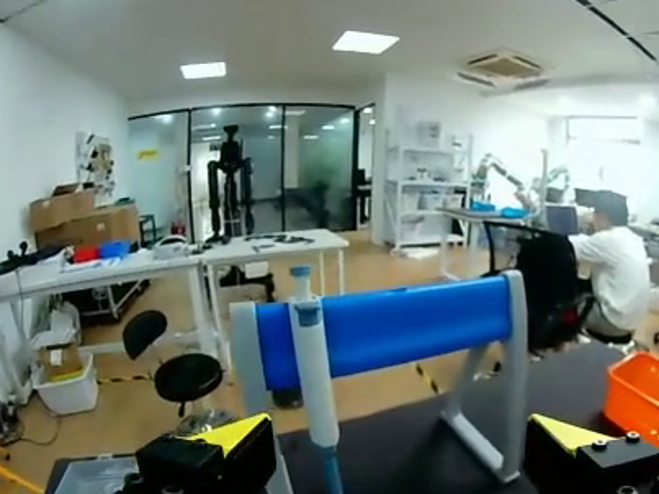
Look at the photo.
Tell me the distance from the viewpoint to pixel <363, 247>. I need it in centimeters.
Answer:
Close to 493.5 cm.
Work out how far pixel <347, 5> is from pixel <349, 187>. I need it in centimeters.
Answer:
380.4 cm or so.
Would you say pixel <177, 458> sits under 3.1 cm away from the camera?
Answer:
no
